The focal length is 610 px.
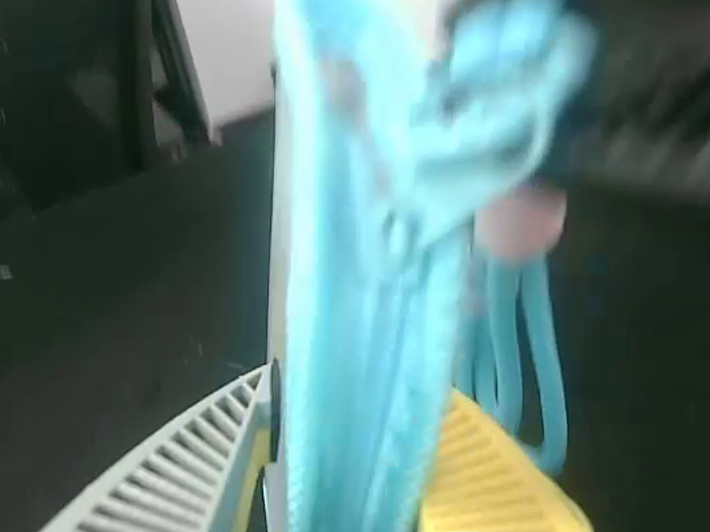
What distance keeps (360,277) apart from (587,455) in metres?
0.235

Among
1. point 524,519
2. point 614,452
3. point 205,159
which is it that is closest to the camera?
point 524,519

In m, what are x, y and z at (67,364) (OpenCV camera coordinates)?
(-0.176, 0.060, 0.368)

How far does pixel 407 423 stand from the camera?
92mm

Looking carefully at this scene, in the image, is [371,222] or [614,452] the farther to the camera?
[614,452]

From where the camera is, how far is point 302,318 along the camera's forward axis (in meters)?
0.097

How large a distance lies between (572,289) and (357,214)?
297 millimetres

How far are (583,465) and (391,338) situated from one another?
22.8cm

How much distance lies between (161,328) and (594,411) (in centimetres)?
25.4

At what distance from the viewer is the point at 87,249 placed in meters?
0.452

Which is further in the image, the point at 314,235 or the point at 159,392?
the point at 159,392

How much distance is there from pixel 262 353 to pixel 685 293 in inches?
9.61

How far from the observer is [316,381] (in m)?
0.095

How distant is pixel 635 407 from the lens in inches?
11.90

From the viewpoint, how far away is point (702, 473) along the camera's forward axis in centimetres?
27.4

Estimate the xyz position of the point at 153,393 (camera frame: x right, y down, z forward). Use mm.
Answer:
(-115, 73, 344)

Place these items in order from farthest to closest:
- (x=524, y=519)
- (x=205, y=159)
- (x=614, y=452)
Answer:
(x=205, y=159)
(x=614, y=452)
(x=524, y=519)

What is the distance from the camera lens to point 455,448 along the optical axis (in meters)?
0.102

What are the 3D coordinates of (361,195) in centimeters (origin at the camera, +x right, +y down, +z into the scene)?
(0.1, -1.1, 9.7)

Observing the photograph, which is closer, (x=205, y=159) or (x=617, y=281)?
(x=617, y=281)

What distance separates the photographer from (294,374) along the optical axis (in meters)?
0.097

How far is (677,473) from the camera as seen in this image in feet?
0.904

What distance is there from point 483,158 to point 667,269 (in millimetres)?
321
